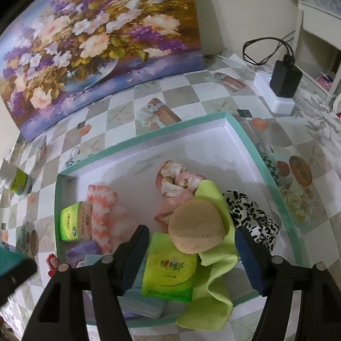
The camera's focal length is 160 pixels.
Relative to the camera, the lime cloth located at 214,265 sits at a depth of 0.14 m.
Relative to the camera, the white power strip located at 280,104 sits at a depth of 0.24 m.
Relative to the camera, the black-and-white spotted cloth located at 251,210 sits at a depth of 0.15 m.
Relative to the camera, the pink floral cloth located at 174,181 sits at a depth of 0.18 m.
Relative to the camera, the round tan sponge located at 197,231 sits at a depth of 0.13 m.
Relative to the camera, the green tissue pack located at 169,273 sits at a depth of 0.13 m.
